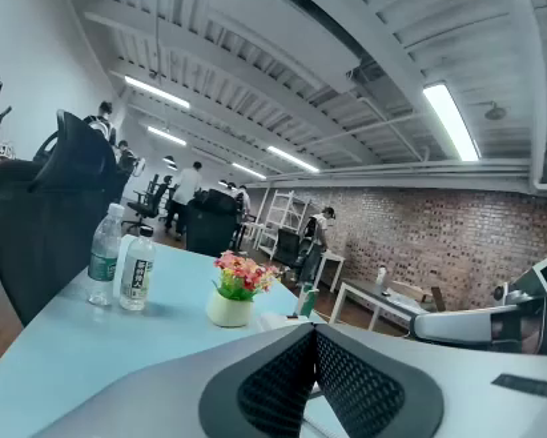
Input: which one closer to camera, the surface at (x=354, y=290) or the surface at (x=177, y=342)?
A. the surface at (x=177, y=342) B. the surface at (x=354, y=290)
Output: A.
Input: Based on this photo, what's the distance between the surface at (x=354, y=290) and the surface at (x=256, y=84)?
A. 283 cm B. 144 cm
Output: A.
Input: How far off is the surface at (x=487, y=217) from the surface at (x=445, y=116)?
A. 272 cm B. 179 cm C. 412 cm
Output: B.
